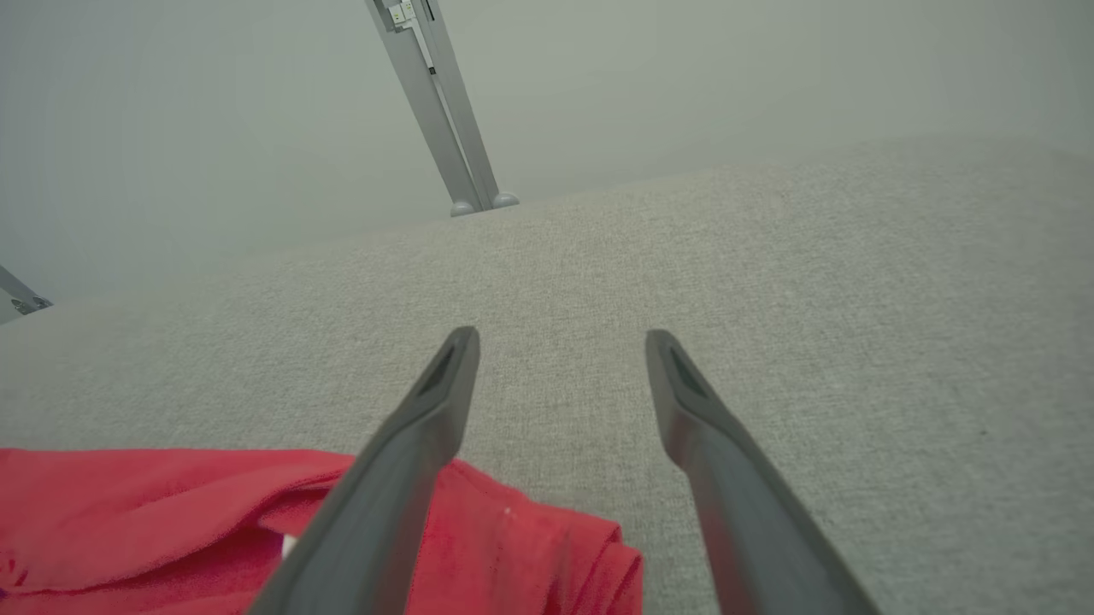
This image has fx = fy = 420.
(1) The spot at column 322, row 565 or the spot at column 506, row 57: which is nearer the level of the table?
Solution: the spot at column 506, row 57
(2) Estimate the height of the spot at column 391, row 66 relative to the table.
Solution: around 6.9 centimetres
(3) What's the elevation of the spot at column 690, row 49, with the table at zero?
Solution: around 1.8 centimetres
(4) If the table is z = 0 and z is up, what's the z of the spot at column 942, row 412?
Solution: around 0.0 centimetres
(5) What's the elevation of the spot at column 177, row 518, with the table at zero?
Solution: around 1.9 centimetres
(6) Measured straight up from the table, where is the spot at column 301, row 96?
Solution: around 6.1 centimetres
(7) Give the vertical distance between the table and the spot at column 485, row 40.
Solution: around 7.2 centimetres
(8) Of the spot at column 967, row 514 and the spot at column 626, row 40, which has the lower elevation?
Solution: the spot at column 967, row 514
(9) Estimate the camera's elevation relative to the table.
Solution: around 14.1 centimetres
